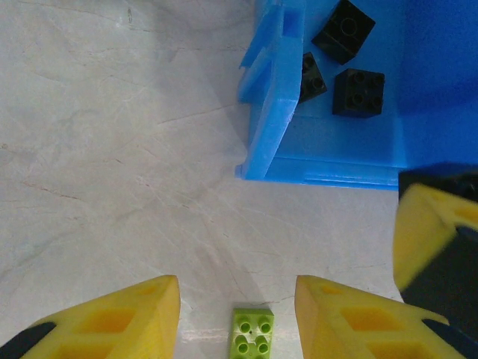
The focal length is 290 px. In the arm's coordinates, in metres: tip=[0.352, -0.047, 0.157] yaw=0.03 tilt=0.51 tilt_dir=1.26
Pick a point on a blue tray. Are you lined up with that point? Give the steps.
Blue tray: at (422, 43)
Spot straight below the gripper: (203, 230)
Offset right in the picture: about 0.169 m
Offset up in the picture: about 0.145 m
Picture right, in the arm's axes = (cos(yaw), sin(yaw)) = (cos(0.03), sin(0.03)) = (1.000, 0.030)
Picture up, in the arm's axes = (-sin(yaw), cos(yaw)) = (-0.030, 1.000)
Move = offset right * picture right + offset up * picture up = 0.169 * (1.000, 0.030) + 0.145 * (-0.030, 1.000) = (0.165, 0.150) m
Target = tip + move = (0.352, -0.047) + (0.165, 0.150) = (0.517, 0.103) m
Distance to move = sqrt(0.165^2 + 0.150^2) = 0.223 m
Lined up (within 0.02 m)? 0.223 >= 0.02, so no
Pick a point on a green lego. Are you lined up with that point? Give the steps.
Green lego: at (252, 324)
Spot straight below the gripper: (203, 230)
Offset right in the picture: about 0.037 m
Offset up in the picture: about -0.073 m
Picture right, in the arm's axes = (cos(yaw), sin(yaw)) = (cos(0.03), sin(0.03)) = (1.000, 0.030)
Picture up, in the arm's axes = (-sin(yaw), cos(yaw)) = (-0.030, 1.000)
Move = offset right * picture right + offset up * picture up = 0.037 * (1.000, 0.030) + (-0.073) * (-0.030, 1.000) = (0.039, -0.072) m
Target = tip + move = (0.352, -0.047) + (0.039, -0.072) = (0.391, -0.119) m
Distance to move = sqrt(0.039^2 + (-0.072)^2) = 0.082 m
Lined up (within 0.02 m)? 0.082 >= 0.02, so no
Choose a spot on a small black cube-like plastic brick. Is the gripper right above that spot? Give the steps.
Small black cube-like plastic brick: at (346, 31)
Spot straight below the gripper: (203, 230)
Offset right in the picture: about 0.106 m
Offset up in the picture: about 0.149 m
Picture right, in the arm's axes = (cos(yaw), sin(yaw)) = (cos(0.03), sin(0.03)) = (1.000, 0.030)
Picture up, in the arm's axes = (-sin(yaw), cos(yaw)) = (-0.030, 1.000)
Move = offset right * picture right + offset up * picture up = 0.106 * (1.000, 0.030) + 0.149 * (-0.030, 1.000) = (0.102, 0.152) m
Target = tip + move = (0.352, -0.047) + (0.102, 0.152) = (0.454, 0.105) m
Distance to move = sqrt(0.102^2 + 0.152^2) = 0.183 m
Lined up (within 0.02 m)? 0.183 >= 0.02, so no
